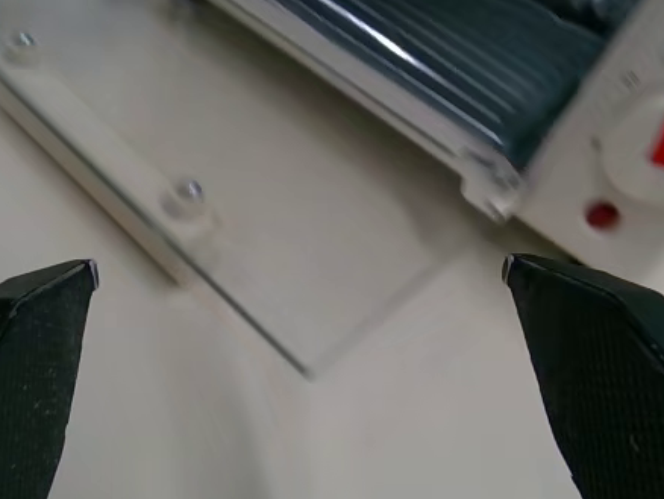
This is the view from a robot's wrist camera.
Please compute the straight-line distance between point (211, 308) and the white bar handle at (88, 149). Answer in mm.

approx. 75mm

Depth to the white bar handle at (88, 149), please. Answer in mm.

approx. 215mm

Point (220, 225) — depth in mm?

approx. 248mm

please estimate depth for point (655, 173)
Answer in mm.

approx. 229mm

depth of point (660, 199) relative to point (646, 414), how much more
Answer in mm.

approx. 161mm

